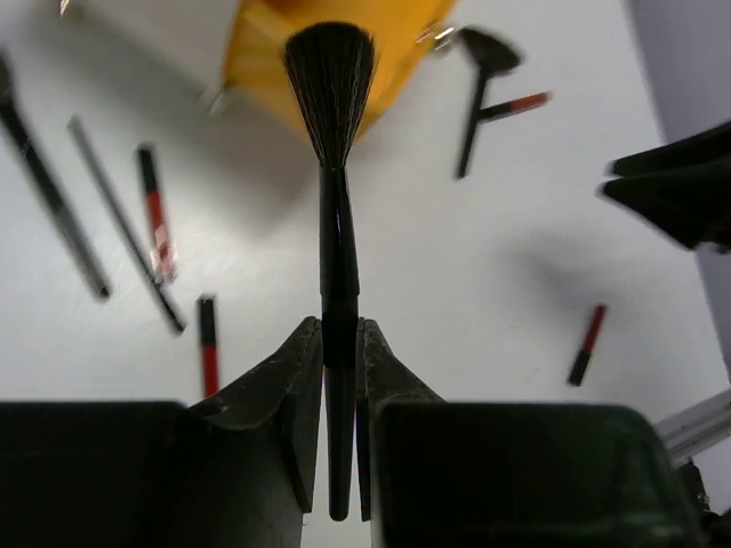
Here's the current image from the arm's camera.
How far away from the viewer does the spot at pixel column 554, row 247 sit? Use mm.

494 mm

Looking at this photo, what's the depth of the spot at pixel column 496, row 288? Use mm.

455 mm

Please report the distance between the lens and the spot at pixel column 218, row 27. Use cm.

24.0 cm

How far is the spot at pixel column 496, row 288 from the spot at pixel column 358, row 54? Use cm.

37.6 cm

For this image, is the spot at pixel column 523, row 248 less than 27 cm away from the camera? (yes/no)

no

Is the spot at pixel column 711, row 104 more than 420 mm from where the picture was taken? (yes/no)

yes

